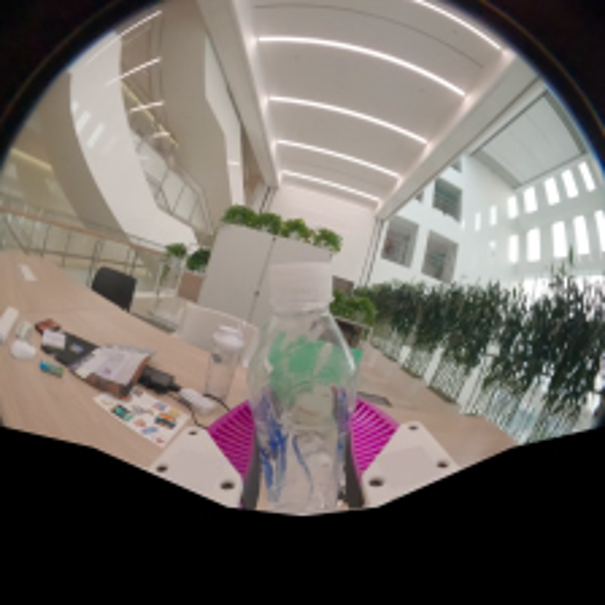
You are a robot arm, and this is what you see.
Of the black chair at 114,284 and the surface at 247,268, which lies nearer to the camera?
the black chair at 114,284
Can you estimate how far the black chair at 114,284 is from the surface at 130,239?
2.7 metres
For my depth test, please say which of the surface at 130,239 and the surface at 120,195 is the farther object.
the surface at 130,239
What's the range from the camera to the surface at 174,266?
3.1 metres
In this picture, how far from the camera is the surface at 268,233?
3.0 metres
